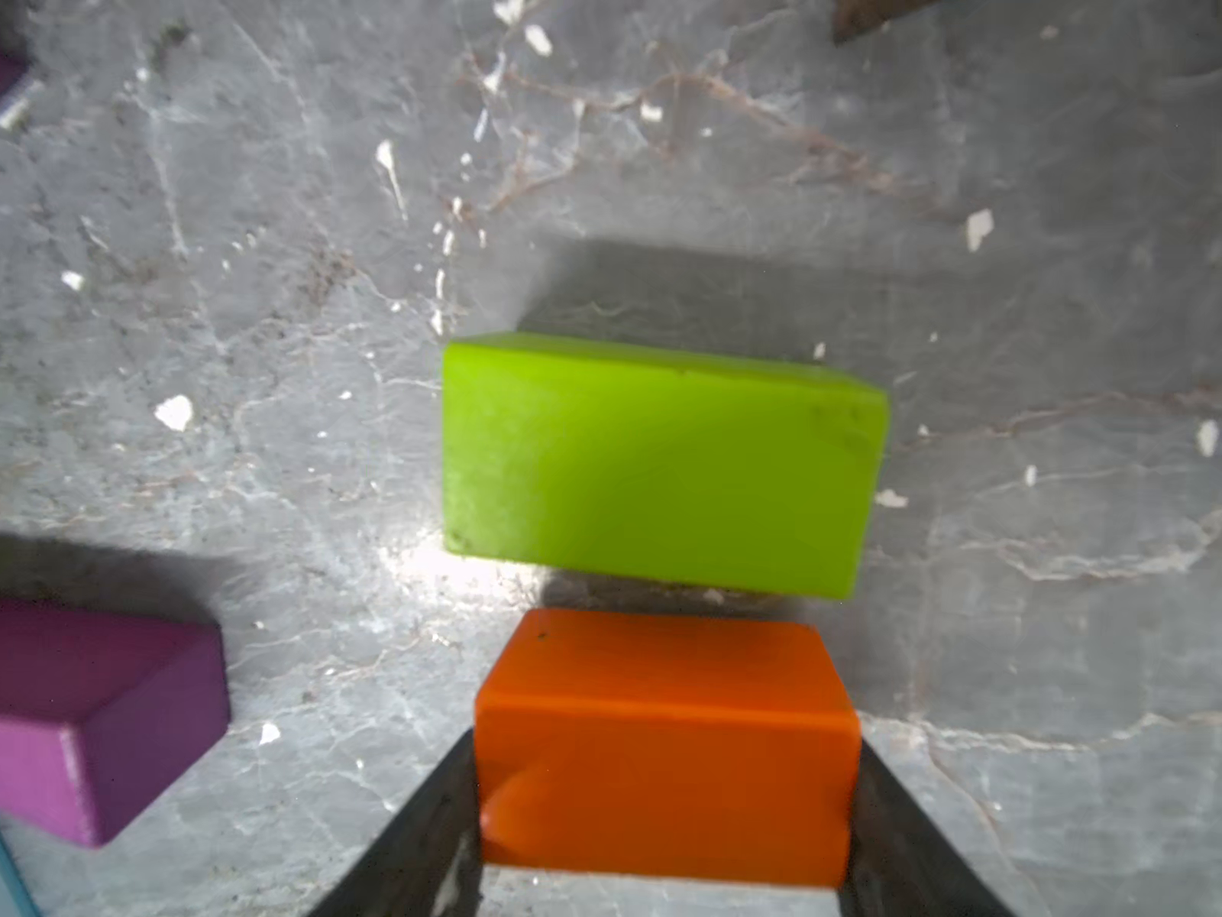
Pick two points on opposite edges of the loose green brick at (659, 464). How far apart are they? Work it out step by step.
Physical size ≈ 5.9 cm
Opposite edges: (443, 440), (875, 489)
Size in pixels = √((875 - 443)² + (489 - 440)²) = 435 px
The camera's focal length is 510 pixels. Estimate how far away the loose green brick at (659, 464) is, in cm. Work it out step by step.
Distance = focal length · physical size / size in pixels = 510 · 5.9 / 435 = 6.9 cm
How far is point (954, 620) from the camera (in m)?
0.108
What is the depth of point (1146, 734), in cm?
11.3
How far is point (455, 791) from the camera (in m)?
0.078
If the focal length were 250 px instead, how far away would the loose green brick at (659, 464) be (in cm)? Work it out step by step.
Distance = focal length · physical size / size in pixels = 250 · 5.9 / 435 = 3.4 cm
